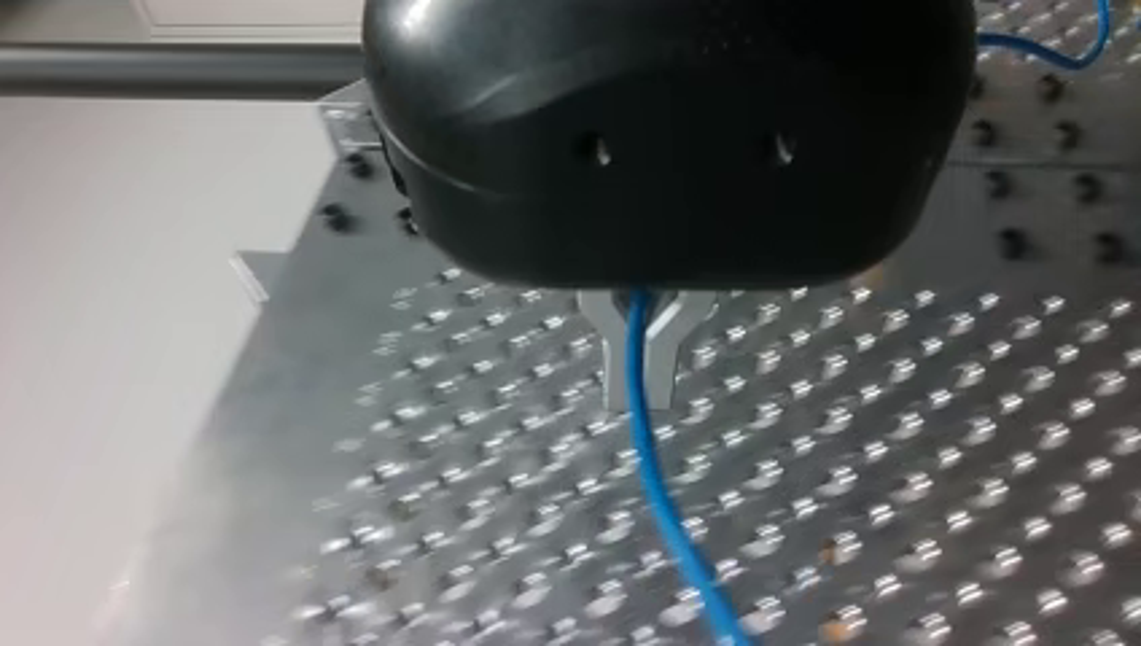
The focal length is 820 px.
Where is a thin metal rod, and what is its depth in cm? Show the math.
Pixel: (254, 74)
Opposite edges: (181, 47), (181, 98)
Apparent size = 98 − 47 = 51 px
Actual size ≈ 2.7 cm
Depth = focal length × actual size ÷ apparent size = 820 × 2.7 ÷ 51 = 43.4 cm
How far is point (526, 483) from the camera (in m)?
0.235
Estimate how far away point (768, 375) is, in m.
0.253
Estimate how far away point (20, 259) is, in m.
1.353
